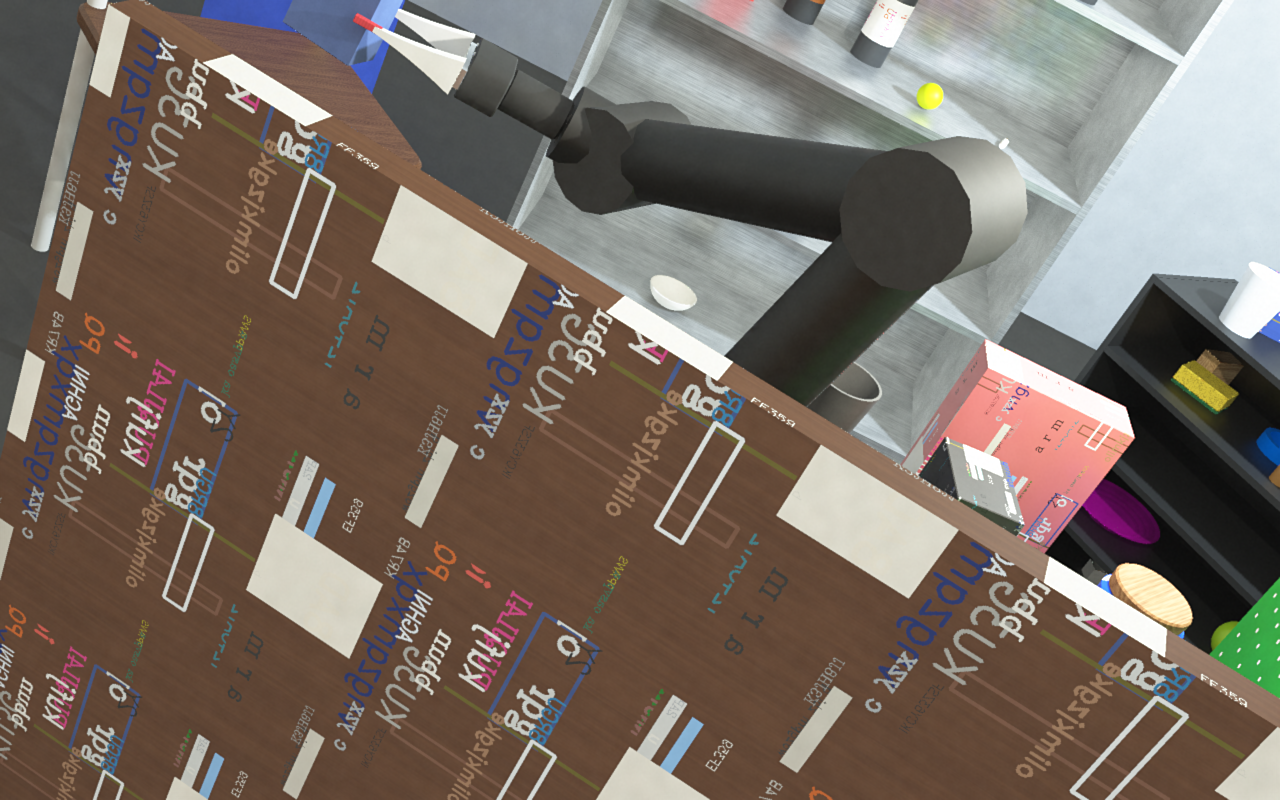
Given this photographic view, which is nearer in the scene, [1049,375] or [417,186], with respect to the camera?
[417,186]

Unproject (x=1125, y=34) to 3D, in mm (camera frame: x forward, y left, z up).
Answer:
(2095, -725, 546)

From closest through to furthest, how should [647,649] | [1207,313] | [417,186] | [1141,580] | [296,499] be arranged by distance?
[417,186] < [647,649] < [296,499] < [1141,580] < [1207,313]

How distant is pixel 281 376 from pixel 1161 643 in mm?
375

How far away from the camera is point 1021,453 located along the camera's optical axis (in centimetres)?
138.8

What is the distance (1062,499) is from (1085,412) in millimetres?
101

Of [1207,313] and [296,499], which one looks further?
[1207,313]

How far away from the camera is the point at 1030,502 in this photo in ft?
4.640

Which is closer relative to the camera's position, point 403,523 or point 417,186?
point 417,186

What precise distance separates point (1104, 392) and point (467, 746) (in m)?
2.127

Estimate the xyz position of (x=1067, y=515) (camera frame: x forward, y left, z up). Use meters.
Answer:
(1.415, -0.431, -0.117)

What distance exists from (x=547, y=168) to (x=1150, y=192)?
2.085 metres

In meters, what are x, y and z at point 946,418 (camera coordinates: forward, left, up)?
(1.402, -0.306, -0.018)

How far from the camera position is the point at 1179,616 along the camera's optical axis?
1291 mm

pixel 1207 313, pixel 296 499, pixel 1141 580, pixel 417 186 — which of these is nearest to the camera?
pixel 417 186

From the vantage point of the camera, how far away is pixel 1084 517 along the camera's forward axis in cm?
255.8

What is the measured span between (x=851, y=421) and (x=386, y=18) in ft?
2.007

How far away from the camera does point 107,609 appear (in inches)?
27.95

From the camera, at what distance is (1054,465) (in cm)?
138.9

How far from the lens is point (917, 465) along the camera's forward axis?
4.672 ft

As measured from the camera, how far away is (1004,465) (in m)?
1.281

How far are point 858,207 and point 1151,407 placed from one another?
1869 mm

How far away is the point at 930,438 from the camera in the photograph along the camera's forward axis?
1.423 m
